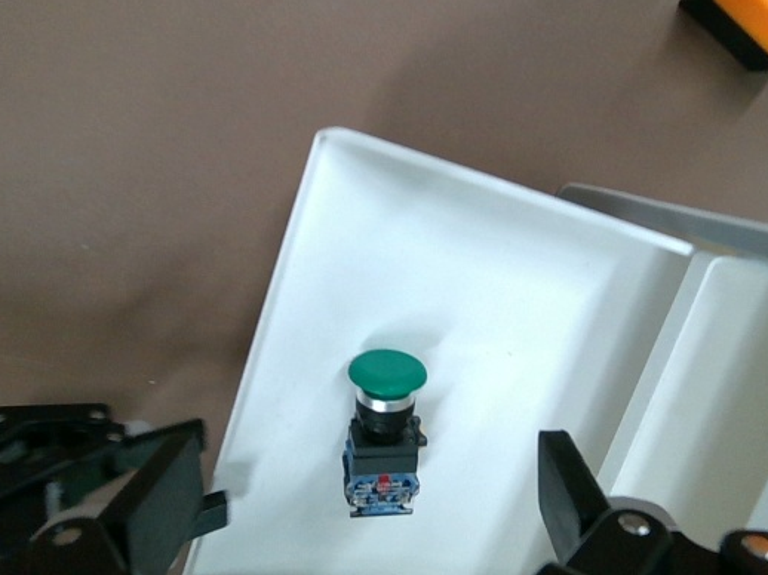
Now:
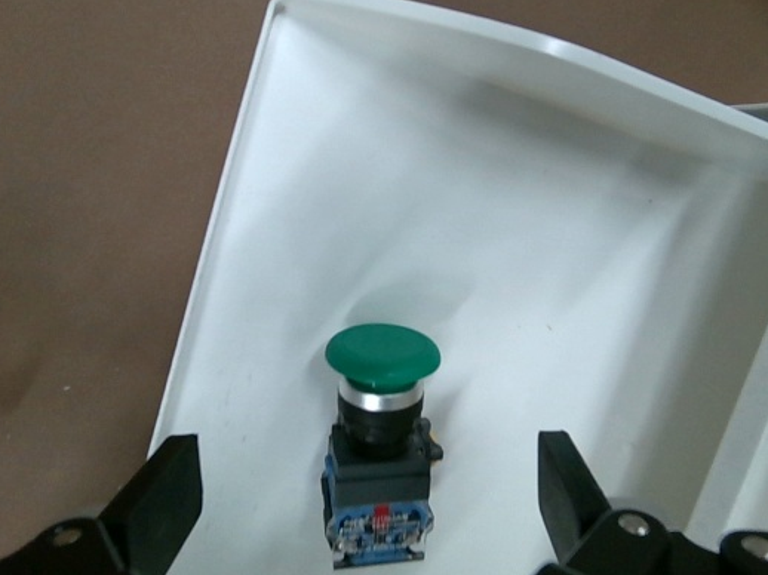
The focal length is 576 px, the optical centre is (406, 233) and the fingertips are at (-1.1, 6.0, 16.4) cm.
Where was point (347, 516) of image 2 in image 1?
[360, 481]
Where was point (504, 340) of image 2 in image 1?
[476, 362]
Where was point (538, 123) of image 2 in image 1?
[505, 212]
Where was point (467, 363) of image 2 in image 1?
[448, 379]
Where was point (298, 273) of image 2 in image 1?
[330, 314]
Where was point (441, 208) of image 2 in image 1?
[432, 270]
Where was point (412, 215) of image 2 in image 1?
[412, 275]
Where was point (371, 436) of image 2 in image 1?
[377, 428]
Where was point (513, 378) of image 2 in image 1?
[482, 389]
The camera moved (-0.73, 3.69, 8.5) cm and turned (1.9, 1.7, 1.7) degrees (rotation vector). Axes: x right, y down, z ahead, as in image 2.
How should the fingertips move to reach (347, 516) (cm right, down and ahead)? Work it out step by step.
Match in image 1: (360, 481)
Lens distortion: small
Without the rotation = (360, 481) rotated by (-1.9, -1.7, -1.7) degrees = (350, 506)
Parallax in y = 506 − 516 = -10 px
Pixels from centre = 506 − 233 = 273 px
Depth = (focal length × move down − pixels from centre × move ahead) / parallax = (576 × 3.69 − 273 × 8.5) / (-10) = (2125.44 − 2320.5) / (-10) = -195.06 / (-10) = 19.5 cm
Right of the camera = (x − centre x) × depth / focal length = (347 − 406) × 19.5 / 576 = -2.0 cm
Down from the camera = (y − centre y) × depth / focal length = (516 − 233) × 19.5 / 576 = 9.6 cm
From the fingertips = (right, down, depth) − fingertips = (-2.0, 9.6, 19.5) − (-1.1, 6.0, 16.4) = (-0.9, 3.6, 3.1) cm
Between the fingers? no
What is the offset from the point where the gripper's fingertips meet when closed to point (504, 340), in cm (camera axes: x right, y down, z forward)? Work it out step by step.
Match in image 1: (476, 362)
Lens distortion: small
Without the rotation = (476, 362) rotated by (-1.9, -1.7, -1.7) degrees = (463, 380)
Parallax in x = 463 − 504 = -41 px
Pixels from centre = 463 − 406 = 57 px
Depth = (focal length × move right − pixels from centre × move ahead) / parallax = (576 × (-0.73) − 57 × 8.5) / (-41) = (-420.48 − 484.5) / (-41) = -904.98 / (-41) = 22.1 cm
Right of the camera = (x − centre x) × depth / focal length = (504 − 406) × 22.1 / 576 = 3.8 cm
Down from the camera = (y − centre y) × depth / focal length = (340 − 233) × 22.1 / 576 = 4.1 cm
From the fingertips = (right, down, depth) − fingertips = (3.8, 4.1, 22.1) − (-1.1, 6.0, 16.4) = (4.9, -1.9, 5.7) cm
Between the fingers? no
